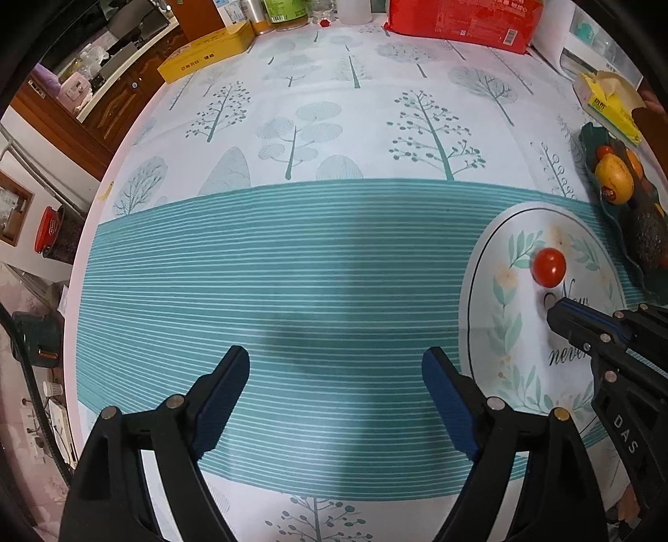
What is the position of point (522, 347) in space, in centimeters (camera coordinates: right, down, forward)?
(12.7, 4.3, 13.3)

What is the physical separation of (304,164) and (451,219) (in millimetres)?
120

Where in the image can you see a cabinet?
(109,104)

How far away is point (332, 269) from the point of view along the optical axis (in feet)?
0.539

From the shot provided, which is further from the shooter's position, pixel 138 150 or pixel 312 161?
pixel 138 150

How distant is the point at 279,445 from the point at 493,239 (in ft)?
0.663

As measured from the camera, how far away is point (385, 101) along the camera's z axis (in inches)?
7.90

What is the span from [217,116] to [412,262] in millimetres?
267

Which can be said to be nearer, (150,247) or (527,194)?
(527,194)

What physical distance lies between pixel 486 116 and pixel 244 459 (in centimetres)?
36.6

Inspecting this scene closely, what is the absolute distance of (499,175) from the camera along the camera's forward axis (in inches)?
6.55

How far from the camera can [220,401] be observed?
0.260ft

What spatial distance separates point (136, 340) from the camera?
0.172m

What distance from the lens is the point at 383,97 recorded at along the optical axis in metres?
0.203

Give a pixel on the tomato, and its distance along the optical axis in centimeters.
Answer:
(548, 267), 12.6 centimeters

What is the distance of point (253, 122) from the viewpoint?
0.215 m

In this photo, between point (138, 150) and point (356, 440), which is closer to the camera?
point (356, 440)

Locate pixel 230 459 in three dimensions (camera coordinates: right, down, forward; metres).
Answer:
(-0.072, 0.125, 0.139)

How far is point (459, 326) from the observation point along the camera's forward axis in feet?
0.473
